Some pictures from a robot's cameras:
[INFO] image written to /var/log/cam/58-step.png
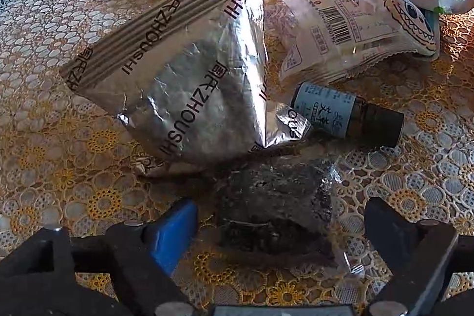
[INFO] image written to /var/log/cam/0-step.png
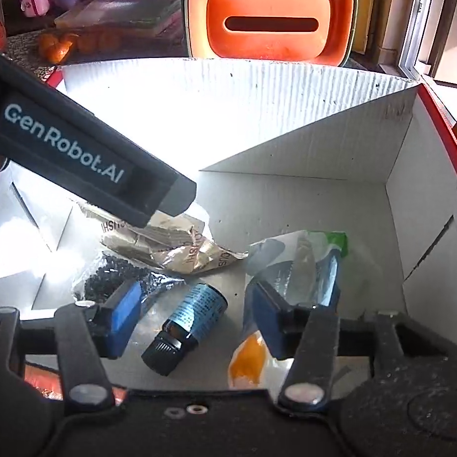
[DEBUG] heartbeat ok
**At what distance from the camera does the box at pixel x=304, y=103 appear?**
25.6 centimetres

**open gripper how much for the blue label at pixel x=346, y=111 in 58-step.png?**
3.1 centimetres

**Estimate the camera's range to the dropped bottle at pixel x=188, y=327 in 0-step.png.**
20.5 centimetres

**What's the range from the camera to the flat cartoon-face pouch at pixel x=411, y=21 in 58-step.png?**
22.2 centimetres

